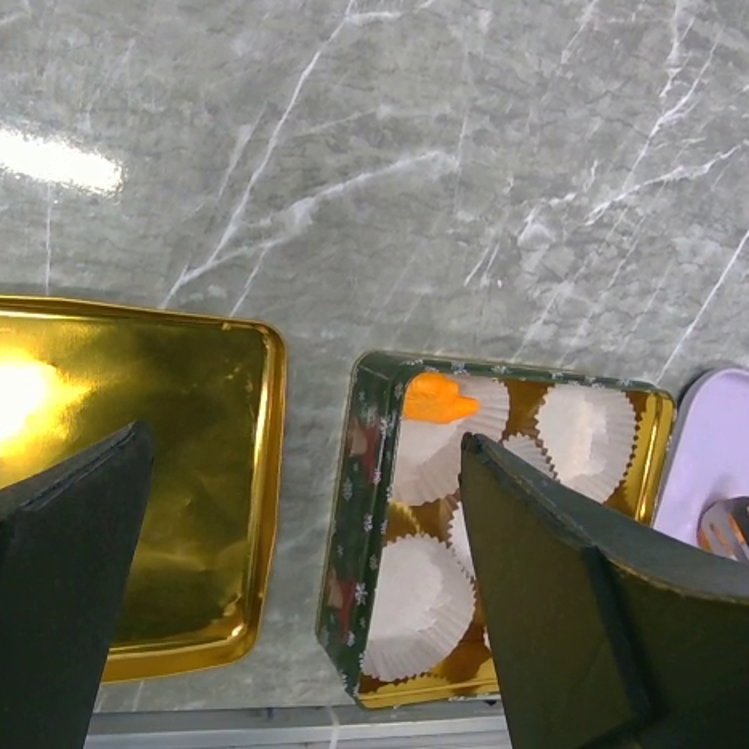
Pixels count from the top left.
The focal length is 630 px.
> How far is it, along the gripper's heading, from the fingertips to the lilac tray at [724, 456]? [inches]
That'd be 5.9 in.
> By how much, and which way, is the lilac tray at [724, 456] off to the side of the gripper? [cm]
It's 27.9 cm right.
